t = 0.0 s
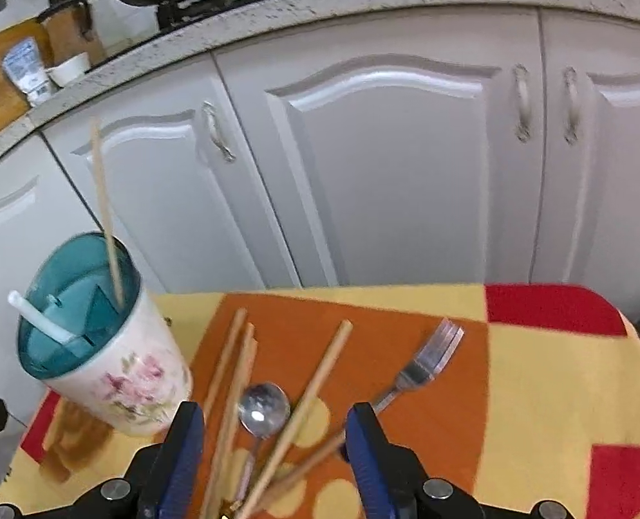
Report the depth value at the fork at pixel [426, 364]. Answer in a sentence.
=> Judging by eye, the fork at pixel [426, 364] is 0.289m from the camera.
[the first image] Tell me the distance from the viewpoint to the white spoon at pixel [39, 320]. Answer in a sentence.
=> The white spoon at pixel [39, 320] has a depth from the camera of 0.264m.
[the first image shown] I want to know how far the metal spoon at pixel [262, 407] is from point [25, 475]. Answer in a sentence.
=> In the real scene, the metal spoon at pixel [262, 407] and point [25, 475] are separated by 0.275m, point to point.
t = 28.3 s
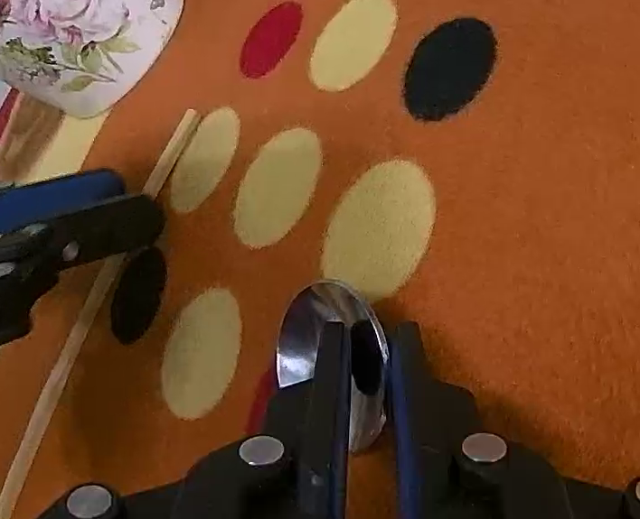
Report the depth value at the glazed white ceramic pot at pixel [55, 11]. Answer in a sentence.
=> The z-distance from the camera to the glazed white ceramic pot at pixel [55, 11] is 0.196m.
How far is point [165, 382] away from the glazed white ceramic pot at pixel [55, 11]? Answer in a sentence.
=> The estimated distance from the glazed white ceramic pot at pixel [55, 11] to point [165, 382] is 0.155m.
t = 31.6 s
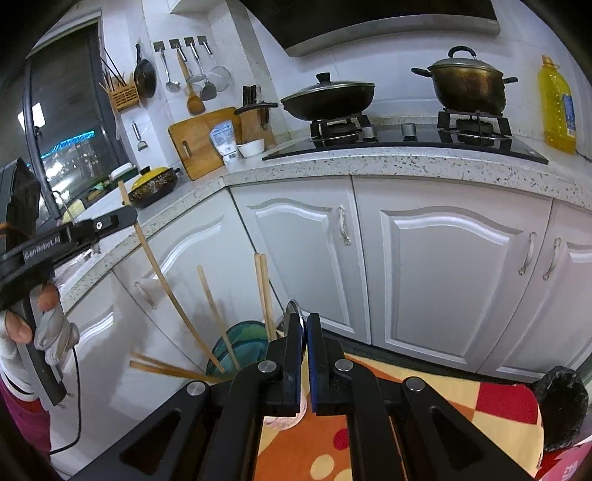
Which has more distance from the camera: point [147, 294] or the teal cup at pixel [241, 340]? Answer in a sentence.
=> Between point [147, 294] and the teal cup at pixel [241, 340], the one that lies farther from the camera is point [147, 294].
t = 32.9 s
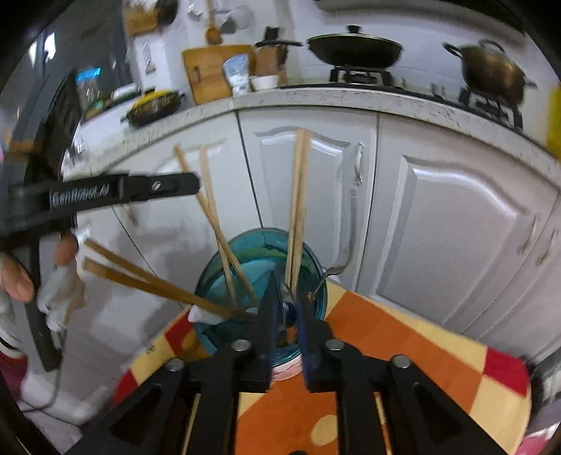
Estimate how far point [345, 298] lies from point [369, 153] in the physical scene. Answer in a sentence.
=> Taking depth into account, point [369, 153] and point [345, 298] are 0.328m apart.
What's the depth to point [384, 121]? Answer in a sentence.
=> From where the picture was taken, point [384, 121] is about 0.352m away.
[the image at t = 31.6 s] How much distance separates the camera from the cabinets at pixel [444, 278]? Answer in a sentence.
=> The cabinets at pixel [444, 278] lie at roughly 0.464m from the camera.
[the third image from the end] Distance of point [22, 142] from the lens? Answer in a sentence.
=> Point [22, 142] sits 0.306m from the camera.
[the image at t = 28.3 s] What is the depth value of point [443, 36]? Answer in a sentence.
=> Relative to the camera, point [443, 36] sits at a depth of 0.154m.
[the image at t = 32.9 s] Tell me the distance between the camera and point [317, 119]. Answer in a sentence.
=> Point [317, 119] sits 0.447m from the camera.
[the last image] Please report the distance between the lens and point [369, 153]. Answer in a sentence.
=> The depth of point [369, 153] is 0.422m.
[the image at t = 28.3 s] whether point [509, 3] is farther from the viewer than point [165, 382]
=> no
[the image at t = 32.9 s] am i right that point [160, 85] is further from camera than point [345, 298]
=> yes
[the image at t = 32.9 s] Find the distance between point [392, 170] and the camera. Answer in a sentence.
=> The distance between the lens and point [392, 170] is 0.415m.
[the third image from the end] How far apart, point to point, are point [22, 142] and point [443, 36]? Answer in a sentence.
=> Taking depth into account, point [22, 142] and point [443, 36] are 0.270m apart.
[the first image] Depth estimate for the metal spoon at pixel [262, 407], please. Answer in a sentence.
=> Judging by eye, the metal spoon at pixel [262, 407] is 0.273m from the camera.
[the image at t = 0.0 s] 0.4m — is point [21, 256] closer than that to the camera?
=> no
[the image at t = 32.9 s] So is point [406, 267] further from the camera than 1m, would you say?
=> no
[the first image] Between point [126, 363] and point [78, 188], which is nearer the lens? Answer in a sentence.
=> Between point [126, 363] and point [78, 188], the nearer to the camera turns out to be point [126, 363].
